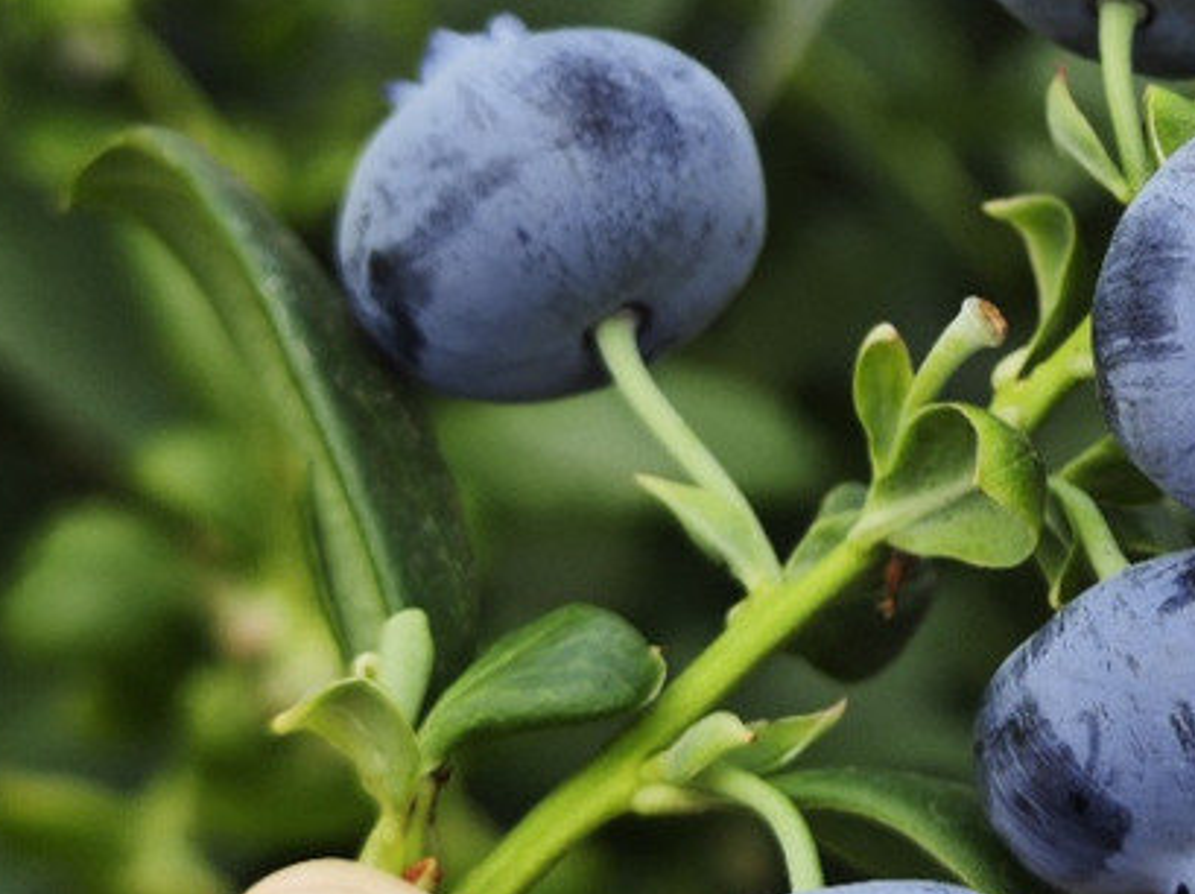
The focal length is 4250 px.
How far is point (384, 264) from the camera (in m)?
0.166
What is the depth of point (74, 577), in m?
0.245
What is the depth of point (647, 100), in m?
0.166
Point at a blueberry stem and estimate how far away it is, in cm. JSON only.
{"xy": [661, 726], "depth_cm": 15.8}
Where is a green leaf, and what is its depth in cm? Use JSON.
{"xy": [308, 390], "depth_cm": 16.5}
